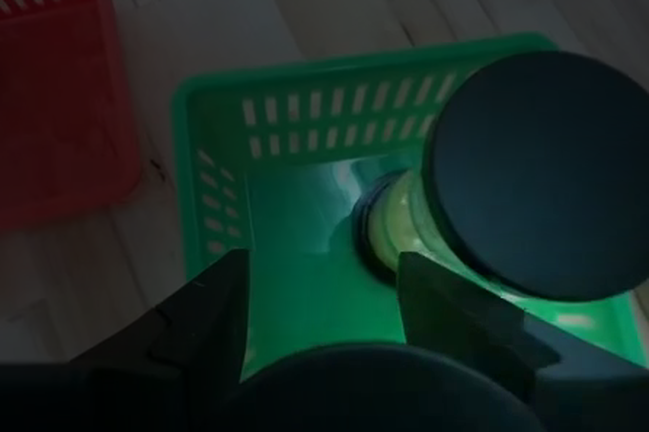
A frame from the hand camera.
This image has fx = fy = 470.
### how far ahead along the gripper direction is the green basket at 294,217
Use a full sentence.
The forward offset of the green basket at 294,217 from the gripper's fingertips along the gripper's axis is 0.071 metres.

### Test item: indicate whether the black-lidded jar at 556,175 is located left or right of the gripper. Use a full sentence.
The black-lidded jar at 556,175 is positioned to the gripper's right.

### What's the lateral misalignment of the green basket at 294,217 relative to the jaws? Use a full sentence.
To be in line with the green basket at 294,217, the fingertips should slide 0.006 metres left.

